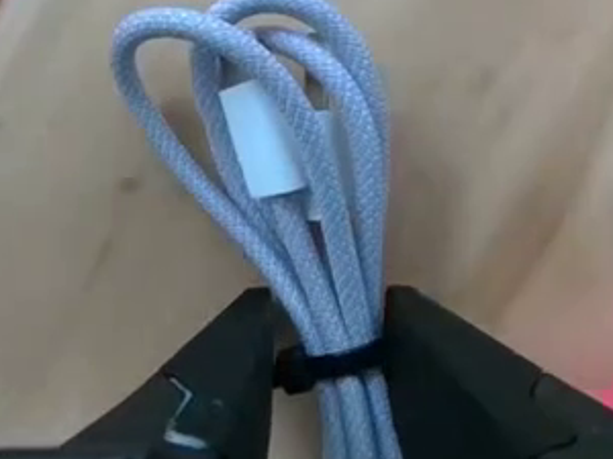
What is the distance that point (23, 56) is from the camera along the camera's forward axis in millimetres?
100

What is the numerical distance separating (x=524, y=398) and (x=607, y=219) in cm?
6.2

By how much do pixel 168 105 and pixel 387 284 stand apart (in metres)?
0.05

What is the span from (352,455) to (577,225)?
5.7cm

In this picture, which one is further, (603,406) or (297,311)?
(297,311)

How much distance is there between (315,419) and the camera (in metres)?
0.12

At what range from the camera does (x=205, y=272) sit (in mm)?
109

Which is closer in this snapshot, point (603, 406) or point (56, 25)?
point (603, 406)

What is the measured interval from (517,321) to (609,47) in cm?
5.0

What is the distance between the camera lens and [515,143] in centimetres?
11.5

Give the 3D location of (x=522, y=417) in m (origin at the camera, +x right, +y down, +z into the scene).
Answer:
(0.021, 0.018, 0.065)

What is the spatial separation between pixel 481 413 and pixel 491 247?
0.05 metres

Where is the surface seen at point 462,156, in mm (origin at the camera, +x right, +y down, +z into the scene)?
(26, -13, 113)

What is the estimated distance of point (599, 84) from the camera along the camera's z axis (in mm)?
116

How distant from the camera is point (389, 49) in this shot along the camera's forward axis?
10.9 centimetres

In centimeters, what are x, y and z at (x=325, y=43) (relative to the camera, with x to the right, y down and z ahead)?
(0.3, -2.7, 9.6)

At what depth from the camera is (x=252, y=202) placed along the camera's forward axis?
10.1cm

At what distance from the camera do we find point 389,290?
10.6 centimetres

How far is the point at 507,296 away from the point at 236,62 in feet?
0.21

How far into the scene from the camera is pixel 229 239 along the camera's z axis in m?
0.11
